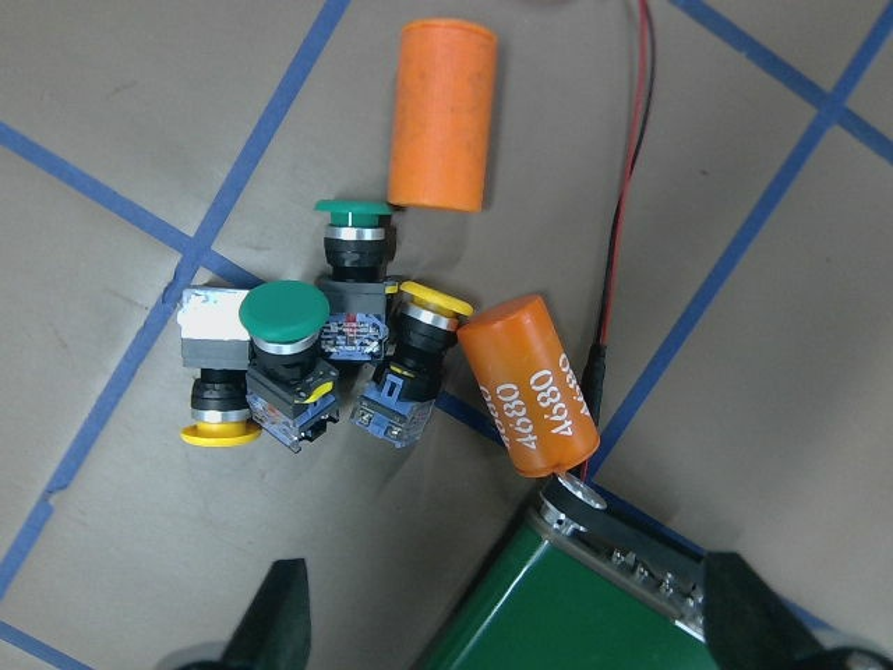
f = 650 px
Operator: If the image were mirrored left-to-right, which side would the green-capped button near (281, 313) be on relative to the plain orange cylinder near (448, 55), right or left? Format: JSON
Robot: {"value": "right"}
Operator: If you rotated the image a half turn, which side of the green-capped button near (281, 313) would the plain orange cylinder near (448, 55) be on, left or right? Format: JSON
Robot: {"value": "left"}
